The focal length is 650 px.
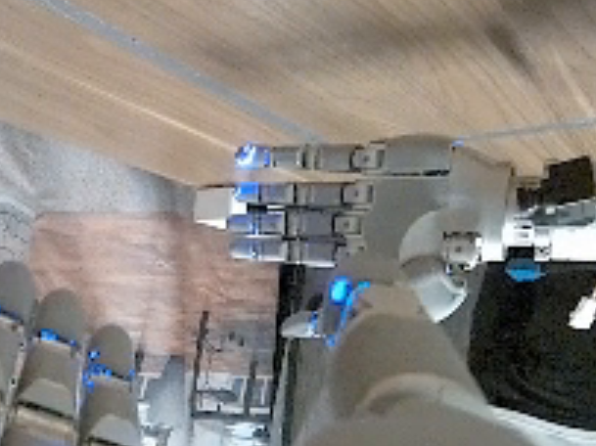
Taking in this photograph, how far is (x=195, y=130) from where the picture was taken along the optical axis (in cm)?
71.8

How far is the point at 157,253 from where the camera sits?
0.98 m

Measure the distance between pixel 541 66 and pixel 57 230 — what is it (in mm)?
552

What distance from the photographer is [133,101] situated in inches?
24.98

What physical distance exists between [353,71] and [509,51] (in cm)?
10.8

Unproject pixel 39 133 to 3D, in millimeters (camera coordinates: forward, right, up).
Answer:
(738, -299, 98)

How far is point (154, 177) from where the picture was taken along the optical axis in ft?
3.19

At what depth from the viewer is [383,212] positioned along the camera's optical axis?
511 mm

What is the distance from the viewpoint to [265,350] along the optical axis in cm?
123.6

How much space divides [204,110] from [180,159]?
18.7 centimetres

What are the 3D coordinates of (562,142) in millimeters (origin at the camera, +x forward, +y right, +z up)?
(734, 245, 64)

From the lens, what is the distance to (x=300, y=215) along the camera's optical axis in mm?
552

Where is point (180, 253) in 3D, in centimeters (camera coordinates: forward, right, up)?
(102.5, -18.8, -4.4)

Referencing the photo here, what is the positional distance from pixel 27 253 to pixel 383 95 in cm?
44.7

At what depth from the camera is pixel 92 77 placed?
1.901 ft

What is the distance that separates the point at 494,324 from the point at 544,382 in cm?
14.8

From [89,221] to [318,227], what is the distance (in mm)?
431

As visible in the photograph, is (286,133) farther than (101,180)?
No

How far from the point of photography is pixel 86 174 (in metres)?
0.85
